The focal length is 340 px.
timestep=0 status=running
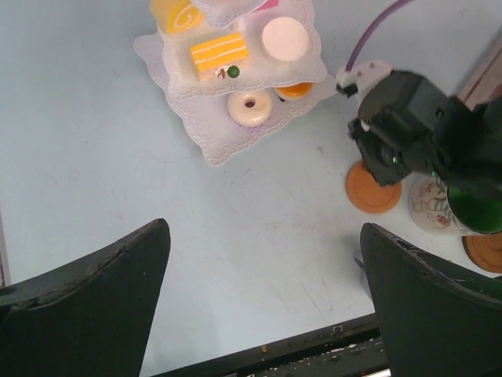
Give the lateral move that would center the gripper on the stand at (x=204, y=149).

Left: 93 millimetres

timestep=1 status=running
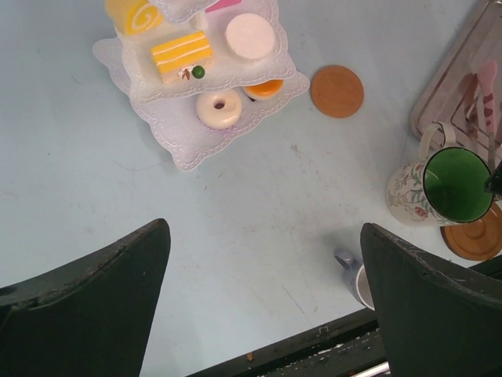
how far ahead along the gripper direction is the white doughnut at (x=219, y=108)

About 339 millimetres

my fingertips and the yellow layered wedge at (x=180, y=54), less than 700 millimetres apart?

Yep

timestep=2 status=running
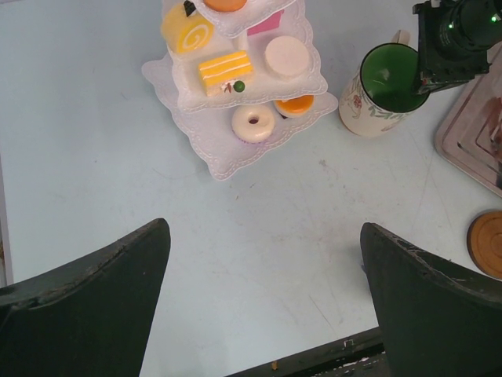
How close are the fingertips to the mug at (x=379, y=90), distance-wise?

About 373 millimetres

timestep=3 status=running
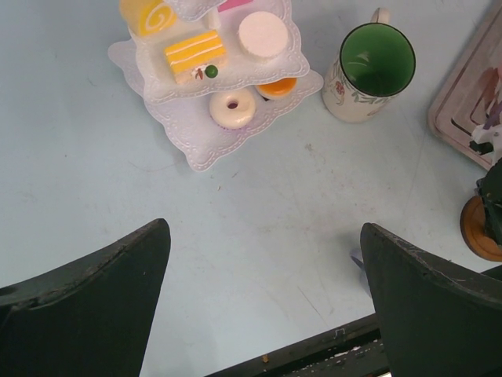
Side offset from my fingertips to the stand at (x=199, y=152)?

Left: 97 millimetres

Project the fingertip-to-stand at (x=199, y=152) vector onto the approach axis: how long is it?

About 279 millimetres

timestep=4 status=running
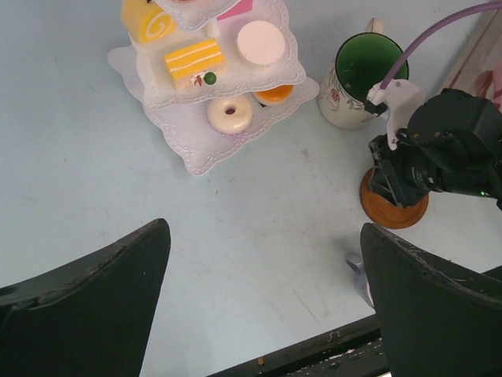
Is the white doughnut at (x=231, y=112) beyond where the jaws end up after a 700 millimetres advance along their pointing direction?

Nope

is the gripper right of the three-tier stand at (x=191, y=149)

Yep

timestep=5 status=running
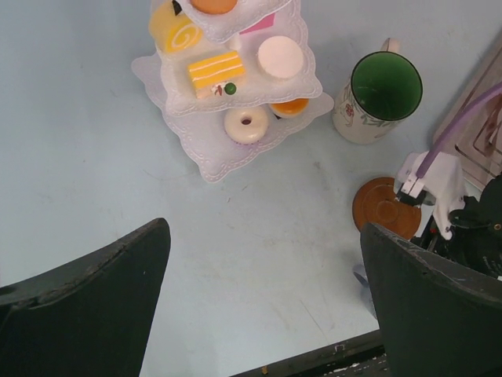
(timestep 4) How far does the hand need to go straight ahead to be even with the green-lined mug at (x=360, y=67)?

About 369 millimetres

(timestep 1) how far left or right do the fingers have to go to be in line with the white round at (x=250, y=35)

Left: 16 millimetres

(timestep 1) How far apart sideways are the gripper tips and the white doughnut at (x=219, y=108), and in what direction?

Left: 70 millimetres

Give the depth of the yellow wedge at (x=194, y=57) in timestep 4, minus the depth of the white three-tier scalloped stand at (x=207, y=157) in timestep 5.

-142 millimetres

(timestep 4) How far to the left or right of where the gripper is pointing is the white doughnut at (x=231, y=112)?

Left: 52 millimetres

